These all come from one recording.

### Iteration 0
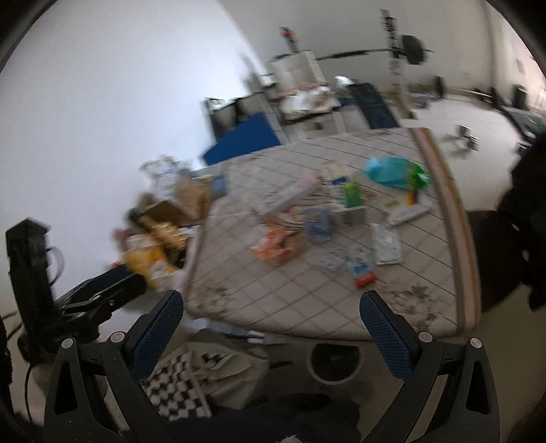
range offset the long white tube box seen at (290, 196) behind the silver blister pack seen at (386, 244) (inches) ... 6.8

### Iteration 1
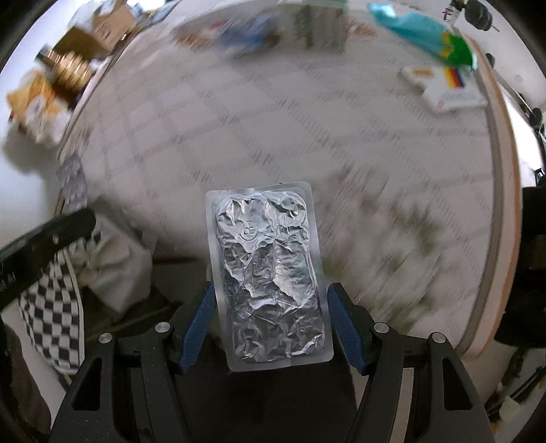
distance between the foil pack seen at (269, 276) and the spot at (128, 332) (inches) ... 31.4
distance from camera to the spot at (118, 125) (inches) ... 9.1
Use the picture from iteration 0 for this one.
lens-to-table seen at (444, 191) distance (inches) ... 17.6
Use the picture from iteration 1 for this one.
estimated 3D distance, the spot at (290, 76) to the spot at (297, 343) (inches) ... 9.7
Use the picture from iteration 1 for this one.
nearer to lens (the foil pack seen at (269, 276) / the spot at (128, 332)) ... foil pack seen at (269, 276)
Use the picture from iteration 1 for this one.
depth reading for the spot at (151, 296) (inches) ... 34.0
